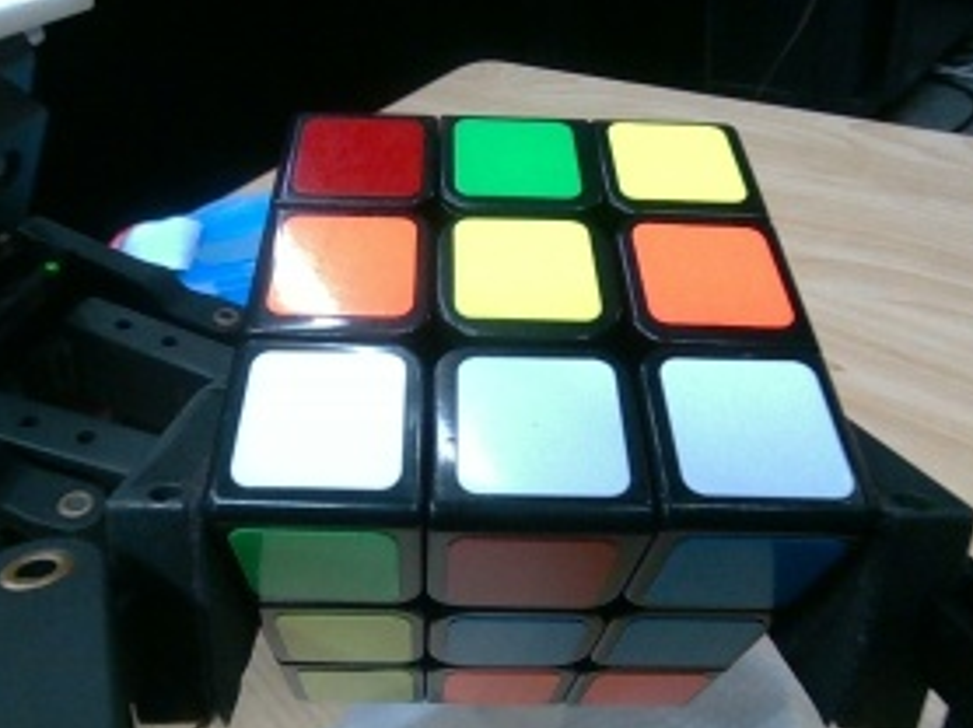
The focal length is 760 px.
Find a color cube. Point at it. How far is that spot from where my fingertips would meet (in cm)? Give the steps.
Where the fingertips would meet: pixel (482, 435), depth ≈ 11.2 cm
Color cube: pixel (540, 488), depth ≈ 6.7 cm
Forward = object depth − fingertip depth = 6.7 − 11.2 = -4.5 cm
Right of the fingertips ≈ 0.2 cm
Down from the fingertips ≈ 0.2 cm
Distance = √(forward² + right² + down²) = √((-4.5)² + 0.2² + 0.2²) = 4.5 cm
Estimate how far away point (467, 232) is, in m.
0.08
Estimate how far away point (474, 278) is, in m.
0.08
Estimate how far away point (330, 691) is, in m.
0.10
